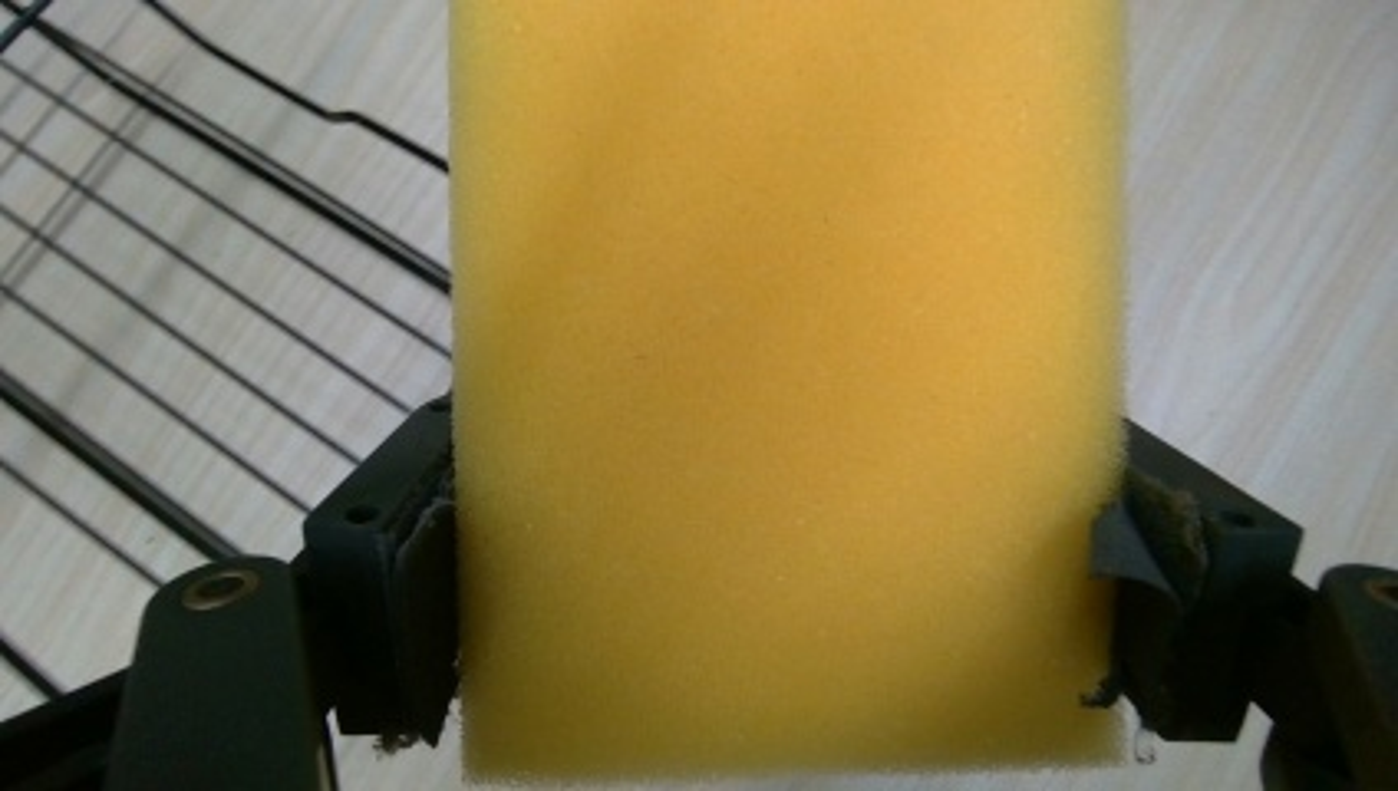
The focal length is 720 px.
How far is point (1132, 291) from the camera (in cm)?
20.9
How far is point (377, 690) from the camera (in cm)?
6.9
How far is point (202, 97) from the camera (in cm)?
24.8
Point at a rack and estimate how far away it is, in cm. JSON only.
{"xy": [146, 331], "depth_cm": 23.1}
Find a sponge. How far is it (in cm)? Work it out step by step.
Pixel: (786, 377)
Edges: (456, 388), (1119, 388)
Size in pixels = 1119 − 456 = 663 px
Physical size ≈ 6.9 cm
Distance = focal length × physical size ÷ size in pixels = 720 × 6.9 ÷ 663 = 7.5 cm
